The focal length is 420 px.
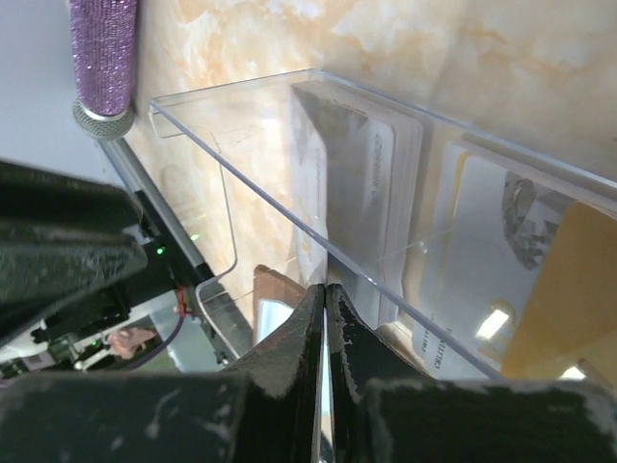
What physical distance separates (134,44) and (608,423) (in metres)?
0.362

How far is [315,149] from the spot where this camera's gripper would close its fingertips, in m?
0.059

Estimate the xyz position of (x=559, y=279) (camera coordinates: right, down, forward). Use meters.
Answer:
(0.062, 0.012, 0.098)

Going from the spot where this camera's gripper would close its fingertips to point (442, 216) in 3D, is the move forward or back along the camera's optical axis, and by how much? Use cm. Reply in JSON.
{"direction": "back", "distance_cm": 2.2}

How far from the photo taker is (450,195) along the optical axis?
12.1 cm

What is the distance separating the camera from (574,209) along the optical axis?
0.298 ft

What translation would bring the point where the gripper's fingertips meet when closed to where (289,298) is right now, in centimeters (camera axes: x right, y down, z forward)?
(-1.5, 0.9, 4.4)

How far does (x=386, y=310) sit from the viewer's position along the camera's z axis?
0.553ft

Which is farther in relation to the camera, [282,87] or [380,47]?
[282,87]

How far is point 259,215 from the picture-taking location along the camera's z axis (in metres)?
0.257

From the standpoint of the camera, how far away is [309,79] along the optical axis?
16.3 centimetres

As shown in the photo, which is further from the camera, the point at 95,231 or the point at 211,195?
the point at 211,195

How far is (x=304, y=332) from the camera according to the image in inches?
3.83

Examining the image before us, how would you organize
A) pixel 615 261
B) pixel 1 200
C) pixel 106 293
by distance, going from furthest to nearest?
pixel 106 293 > pixel 1 200 > pixel 615 261

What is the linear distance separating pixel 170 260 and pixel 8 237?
383 mm

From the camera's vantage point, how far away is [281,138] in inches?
7.65

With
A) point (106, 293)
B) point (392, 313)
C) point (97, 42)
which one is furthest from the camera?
point (106, 293)

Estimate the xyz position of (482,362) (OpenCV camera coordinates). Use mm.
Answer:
(56, 42, 131)

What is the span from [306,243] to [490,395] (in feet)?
0.608

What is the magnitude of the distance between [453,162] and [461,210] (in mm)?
14

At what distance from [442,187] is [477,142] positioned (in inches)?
0.69

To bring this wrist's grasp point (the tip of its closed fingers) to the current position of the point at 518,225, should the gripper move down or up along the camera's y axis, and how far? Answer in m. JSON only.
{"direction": "up", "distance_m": 0.023}

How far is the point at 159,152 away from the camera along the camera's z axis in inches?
15.70

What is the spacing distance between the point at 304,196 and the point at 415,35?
0.303 ft

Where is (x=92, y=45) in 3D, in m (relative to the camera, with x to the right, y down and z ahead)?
(-0.150, -0.129, 0.300)

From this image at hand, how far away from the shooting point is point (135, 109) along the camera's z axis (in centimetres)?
40.9

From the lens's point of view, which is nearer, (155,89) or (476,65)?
(476,65)
